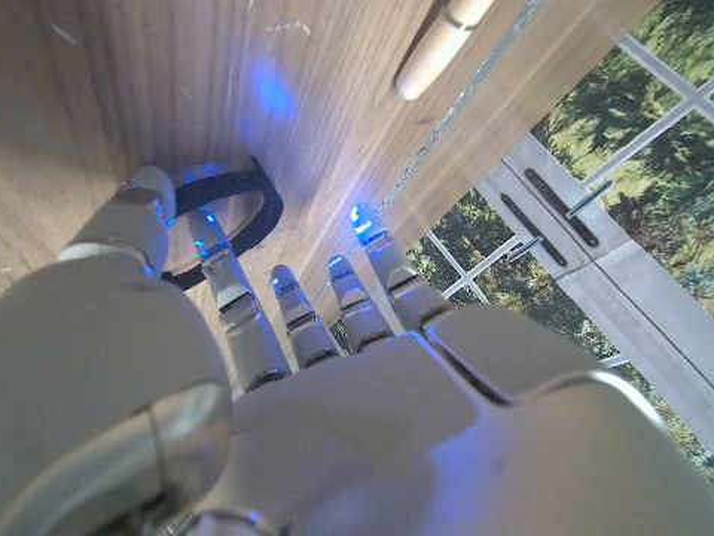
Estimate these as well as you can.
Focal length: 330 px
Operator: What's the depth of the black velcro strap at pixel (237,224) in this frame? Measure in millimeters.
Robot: 179
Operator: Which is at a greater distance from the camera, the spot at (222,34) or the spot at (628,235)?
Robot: spot at (628,235)
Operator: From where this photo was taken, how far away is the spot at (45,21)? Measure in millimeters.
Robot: 69
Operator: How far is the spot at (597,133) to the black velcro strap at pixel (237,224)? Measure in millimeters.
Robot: 440
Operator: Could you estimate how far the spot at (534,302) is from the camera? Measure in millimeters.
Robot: 544
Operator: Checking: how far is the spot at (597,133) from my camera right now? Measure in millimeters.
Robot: 430
